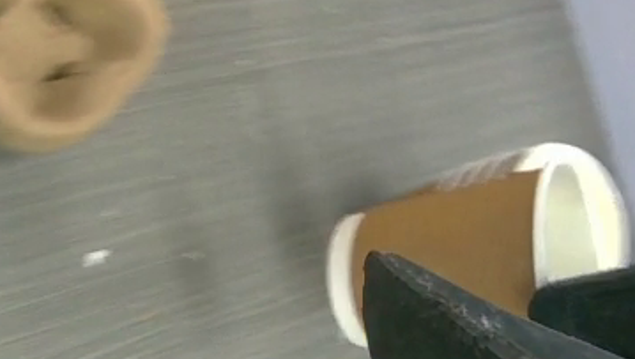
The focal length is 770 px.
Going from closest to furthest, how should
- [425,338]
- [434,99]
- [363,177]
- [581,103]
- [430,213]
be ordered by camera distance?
[425,338] → [430,213] → [363,177] → [434,99] → [581,103]

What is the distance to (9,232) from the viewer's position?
39.3 centimetres

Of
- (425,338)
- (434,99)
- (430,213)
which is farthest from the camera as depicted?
(434,99)

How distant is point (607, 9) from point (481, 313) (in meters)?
0.740

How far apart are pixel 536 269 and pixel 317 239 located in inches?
9.91

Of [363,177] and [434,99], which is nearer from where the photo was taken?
[363,177]

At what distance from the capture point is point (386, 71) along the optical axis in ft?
1.963

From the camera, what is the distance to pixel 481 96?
662mm

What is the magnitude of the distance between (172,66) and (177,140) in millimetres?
49

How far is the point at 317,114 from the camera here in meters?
0.547

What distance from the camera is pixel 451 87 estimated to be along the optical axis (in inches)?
25.27

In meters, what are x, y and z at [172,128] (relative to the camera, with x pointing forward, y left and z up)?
(0.471, 0.091, 0.032)

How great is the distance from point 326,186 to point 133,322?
6.85 inches

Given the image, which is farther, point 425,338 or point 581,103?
point 581,103

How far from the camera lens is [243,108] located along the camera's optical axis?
50.8 cm

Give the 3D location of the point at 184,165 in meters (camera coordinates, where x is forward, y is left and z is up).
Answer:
(0.471, 0.083, 0.009)

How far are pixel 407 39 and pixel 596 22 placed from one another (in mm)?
267

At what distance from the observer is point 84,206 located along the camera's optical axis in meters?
0.423

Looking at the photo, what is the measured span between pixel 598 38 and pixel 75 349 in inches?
23.80

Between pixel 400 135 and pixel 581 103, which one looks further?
pixel 581 103

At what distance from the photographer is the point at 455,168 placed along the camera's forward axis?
626mm

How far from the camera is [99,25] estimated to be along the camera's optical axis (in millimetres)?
388

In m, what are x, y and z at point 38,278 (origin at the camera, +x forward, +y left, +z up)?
(0.398, 0.152, -0.055)
